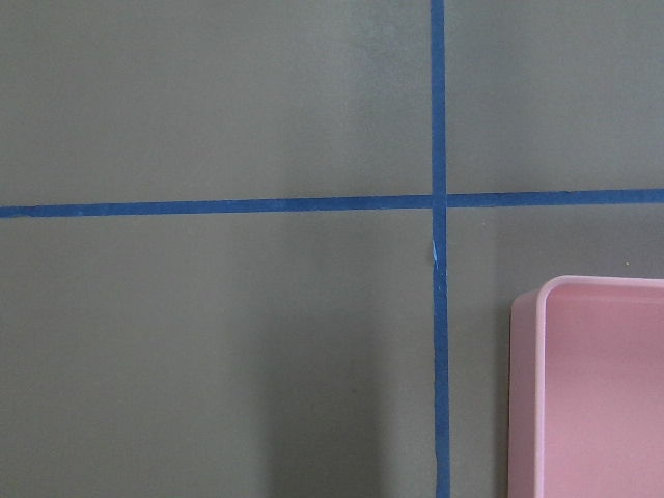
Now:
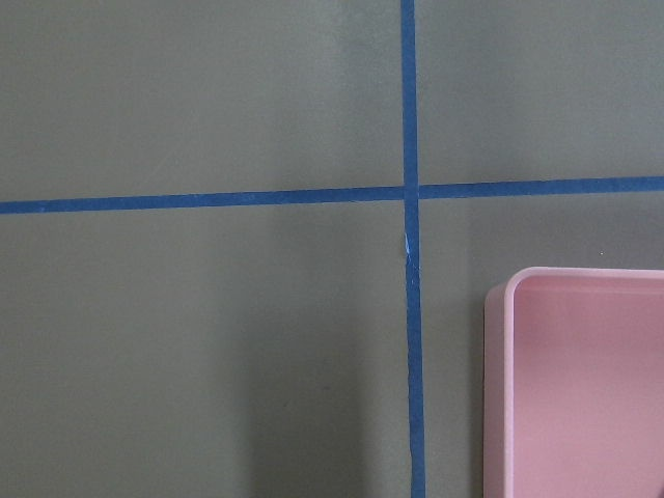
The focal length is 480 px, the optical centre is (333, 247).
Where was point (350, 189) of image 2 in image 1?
[379, 197]
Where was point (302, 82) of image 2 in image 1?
[333, 93]
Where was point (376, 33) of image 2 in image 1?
[406, 46]
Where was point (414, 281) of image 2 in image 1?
[441, 288]
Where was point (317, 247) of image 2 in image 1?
[346, 253]
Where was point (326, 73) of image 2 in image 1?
[357, 84]
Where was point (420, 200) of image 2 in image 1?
[448, 209]
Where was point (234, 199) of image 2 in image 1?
[266, 205]
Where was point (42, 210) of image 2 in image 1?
[79, 213]
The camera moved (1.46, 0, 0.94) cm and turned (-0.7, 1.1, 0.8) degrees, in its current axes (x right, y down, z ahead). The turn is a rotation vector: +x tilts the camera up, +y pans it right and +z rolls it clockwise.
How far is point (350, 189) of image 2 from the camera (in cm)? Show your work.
In image 1: (379, 197)
Lens distortion: small
Corrected for the turn = (379, 197) rotated by (0.7, -1.1, -0.8) degrees = (369, 191)
Parallax in x = 369 − 350 = 19 px
Pixels from centre = 369 − 333 = 36 px
Depth = (focal length × move right − pixels from centre × move ahead) ÷ parallax = (480 × 1.46 − 36 × 0.94) ÷ 19 = (700.8 − 33.84) ÷ 19 = 666.96 ÷ 19 = 35.1 cm
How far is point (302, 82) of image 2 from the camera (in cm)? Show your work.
In image 1: (333, 93)
Lens distortion: small
Corrected for the turn = (333, 93) rotated by (0.7, -1.1, -0.8) degrees = (322, 87)
Parallax in x = 322 − 302 = 20 px
Pixels from centre = 322 − 333 = -11 px
Depth = (focal length × move right − pixels from centre × move ahead) ÷ parallax = (480 × 1.46 − (-11) × 0.94) ÷ 20 = (700.8 − (-10.34)) ÷ 20 = 711.14 ÷ 20 = 35.6 cm
